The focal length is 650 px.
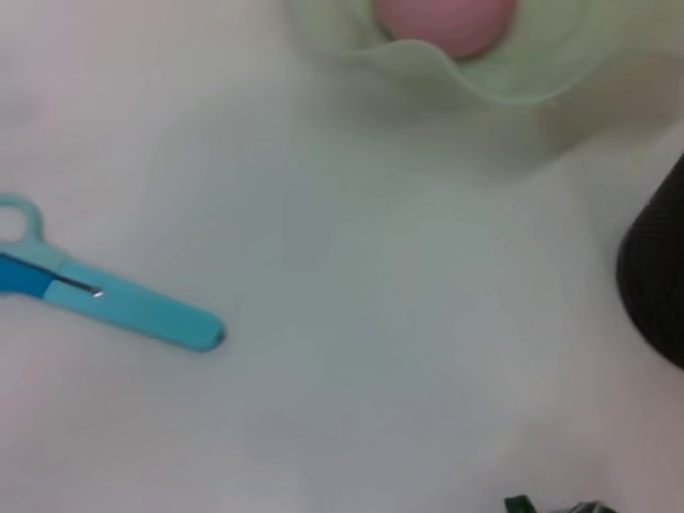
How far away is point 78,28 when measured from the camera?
320 mm

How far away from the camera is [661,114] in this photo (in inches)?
11.09

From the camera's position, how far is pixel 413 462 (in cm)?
22.0

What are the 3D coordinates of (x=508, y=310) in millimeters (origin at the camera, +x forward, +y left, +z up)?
(244, -60, -20)

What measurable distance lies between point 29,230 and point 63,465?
0.320 feet

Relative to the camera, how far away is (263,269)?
256 mm

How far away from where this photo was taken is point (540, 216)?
0.859 feet

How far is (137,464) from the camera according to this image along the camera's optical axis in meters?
0.22

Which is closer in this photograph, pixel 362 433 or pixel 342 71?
pixel 362 433

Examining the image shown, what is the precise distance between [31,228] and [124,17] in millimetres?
122

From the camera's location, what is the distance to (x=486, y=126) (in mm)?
284

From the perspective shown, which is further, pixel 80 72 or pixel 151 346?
pixel 80 72

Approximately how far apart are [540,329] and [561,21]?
154mm

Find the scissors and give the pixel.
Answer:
[119, 305]

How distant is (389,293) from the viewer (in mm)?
249

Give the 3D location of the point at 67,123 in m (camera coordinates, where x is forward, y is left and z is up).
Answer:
(0.294, 0.126, 0.061)

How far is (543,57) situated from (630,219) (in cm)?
8.7
